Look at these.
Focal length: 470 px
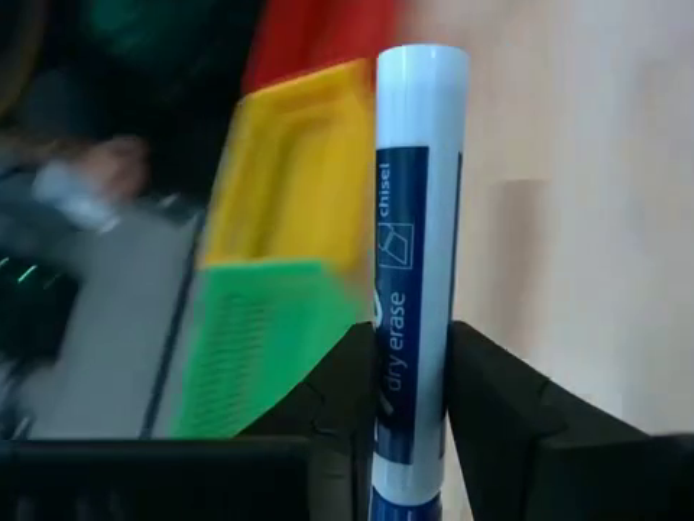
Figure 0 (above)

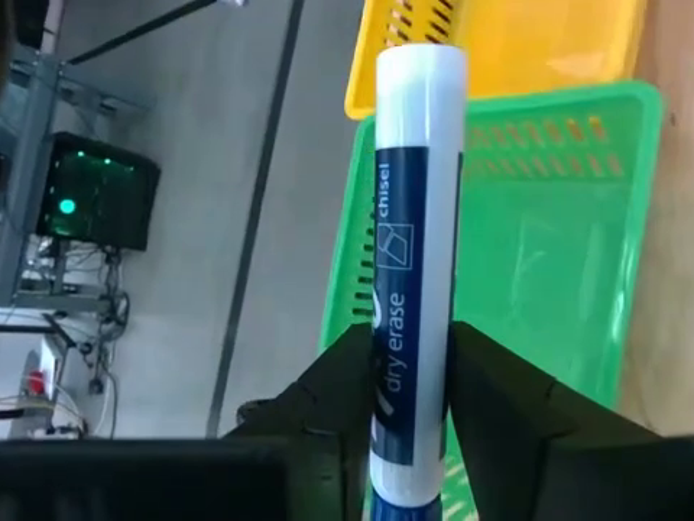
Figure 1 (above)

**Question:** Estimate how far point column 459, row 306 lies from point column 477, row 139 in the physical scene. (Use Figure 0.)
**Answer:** My estimate is 11.7 centimeters.

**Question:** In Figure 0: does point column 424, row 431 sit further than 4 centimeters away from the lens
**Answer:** yes

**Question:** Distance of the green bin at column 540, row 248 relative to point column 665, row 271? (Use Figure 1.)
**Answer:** Estimated: 4.6 centimeters.

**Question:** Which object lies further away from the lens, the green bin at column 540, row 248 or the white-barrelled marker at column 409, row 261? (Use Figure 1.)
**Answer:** The more distant is the green bin.

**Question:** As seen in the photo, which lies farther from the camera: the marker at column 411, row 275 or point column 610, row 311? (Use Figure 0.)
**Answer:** The more distant is point column 610, row 311.

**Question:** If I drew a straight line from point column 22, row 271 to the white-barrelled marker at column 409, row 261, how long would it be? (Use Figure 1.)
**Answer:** Looks like 268.9 centimeters.

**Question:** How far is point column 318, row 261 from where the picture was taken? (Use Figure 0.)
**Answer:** Somewhere near 29.5 centimeters.

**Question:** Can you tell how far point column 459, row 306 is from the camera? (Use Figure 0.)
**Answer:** 28.7 centimeters from the camera.

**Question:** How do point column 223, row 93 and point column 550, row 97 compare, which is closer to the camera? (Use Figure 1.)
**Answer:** That's point column 550, row 97.

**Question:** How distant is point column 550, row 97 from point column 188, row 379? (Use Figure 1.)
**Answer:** Approximately 206.9 centimeters.

